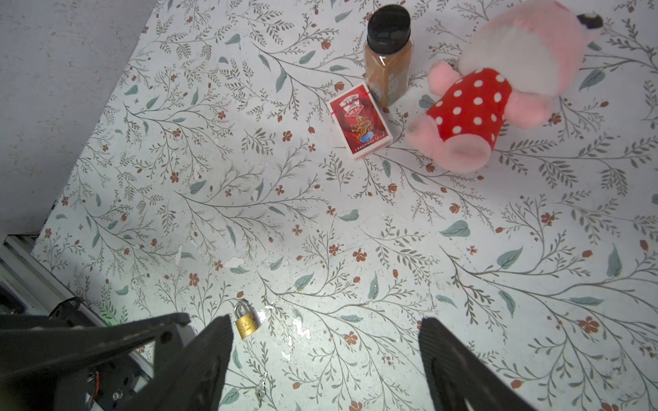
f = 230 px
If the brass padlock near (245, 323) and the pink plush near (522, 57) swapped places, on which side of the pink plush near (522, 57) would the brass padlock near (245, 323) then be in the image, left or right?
Right.

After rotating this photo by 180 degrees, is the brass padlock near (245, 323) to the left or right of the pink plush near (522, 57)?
Right.

